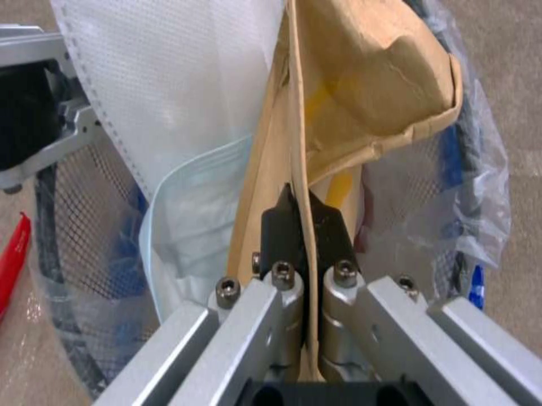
Prompt: Estimate the distance from the camera to the surface at x=517, y=310.
Response: 17.2 inches.

Prompt: How far into the scene is the surface at x=58, y=377, counting from the camera?
Response: That's 17.3 inches.

Prompt: Report the depth value at the surface at x=3, y=224.
Response: That's 20.1 inches.

Prompt: What's the z-distance of the surface at x=6, y=306 from the camera?
Response: It's roughly 18.1 inches from the lens.

Prompt: What is the depth value of the surface at x=4, y=230?
Response: Depth: 20.0 inches.

Prompt: How far off is the surface at x=13, y=207 from whoever took this picture?
Response: It's about 20.4 inches away.

Prompt: How far does the camera sit from the surface at x=24, y=277?
Response: It's roughly 19.0 inches from the lens.

